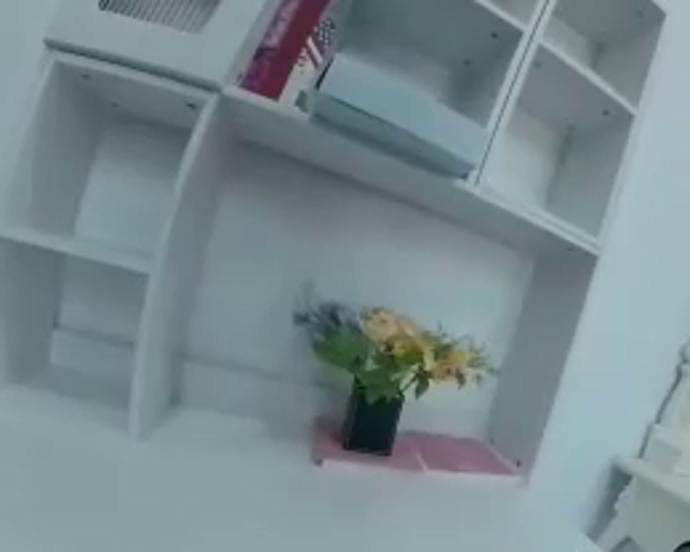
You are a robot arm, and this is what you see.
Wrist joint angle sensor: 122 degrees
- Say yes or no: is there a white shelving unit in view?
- Yes, there is.
- Between pixel (670, 316) and pixel (379, 460), how far is it in inches? Format: JSON
- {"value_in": 40.3}
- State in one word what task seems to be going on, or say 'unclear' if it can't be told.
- Unclear
- Give me the direct distance from the shelf hutch at (299, 129) to pixel (446, 505). Report lengths in inches. Format: JSON
- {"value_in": 24.8}
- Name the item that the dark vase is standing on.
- a flat pink item
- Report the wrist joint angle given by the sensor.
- The wrist joint angle is 122 degrees.
- Work out how much farther pixel (670, 316) lies from the camera than pixel (289, 446) does. Report lengths in inches. Format: JSON
- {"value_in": 10.3}
